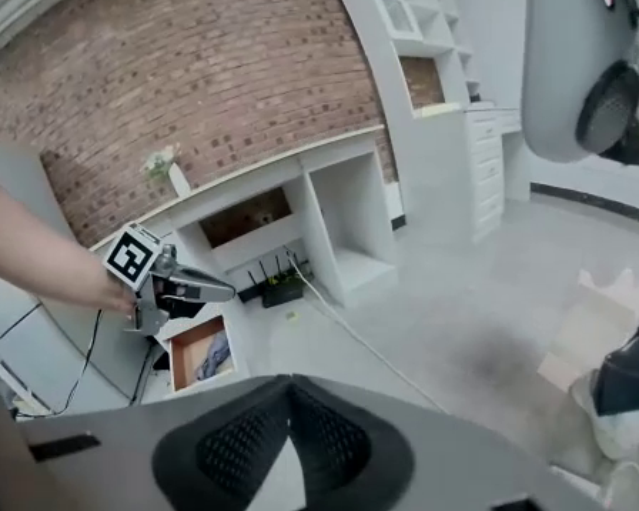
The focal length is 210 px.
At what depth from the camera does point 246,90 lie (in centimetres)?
103.9

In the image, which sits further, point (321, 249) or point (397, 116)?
point (397, 116)

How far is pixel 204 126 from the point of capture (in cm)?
101.1

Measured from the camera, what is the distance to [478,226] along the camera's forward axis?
117.1 centimetres

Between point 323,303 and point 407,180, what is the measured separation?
1063mm

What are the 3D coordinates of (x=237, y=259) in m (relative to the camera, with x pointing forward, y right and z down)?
(1.171, -0.468, 0.018)

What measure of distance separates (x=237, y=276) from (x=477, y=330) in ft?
4.133

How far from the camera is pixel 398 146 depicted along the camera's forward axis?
1.404m

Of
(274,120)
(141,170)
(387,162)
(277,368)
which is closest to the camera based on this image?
(277,368)

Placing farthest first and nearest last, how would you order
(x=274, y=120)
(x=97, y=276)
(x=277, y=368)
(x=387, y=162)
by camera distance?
1. (x=387, y=162)
2. (x=274, y=120)
3. (x=277, y=368)
4. (x=97, y=276)

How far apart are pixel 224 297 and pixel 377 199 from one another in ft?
2.822

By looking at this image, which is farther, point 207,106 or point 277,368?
point 207,106

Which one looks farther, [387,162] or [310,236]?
[387,162]

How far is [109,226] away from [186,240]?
763 millimetres

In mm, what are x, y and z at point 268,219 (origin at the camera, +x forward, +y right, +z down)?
(1318, -314, -232)

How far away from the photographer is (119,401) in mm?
633

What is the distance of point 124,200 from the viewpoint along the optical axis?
92.7 centimetres

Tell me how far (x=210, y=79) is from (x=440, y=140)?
1.335m

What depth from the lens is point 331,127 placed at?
131.3 centimetres

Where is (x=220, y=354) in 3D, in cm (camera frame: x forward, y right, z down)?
(77.7, -40.5, 41.4)

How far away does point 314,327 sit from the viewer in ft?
3.244

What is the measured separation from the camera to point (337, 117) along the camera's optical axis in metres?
1.307

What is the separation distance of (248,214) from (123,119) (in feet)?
3.096
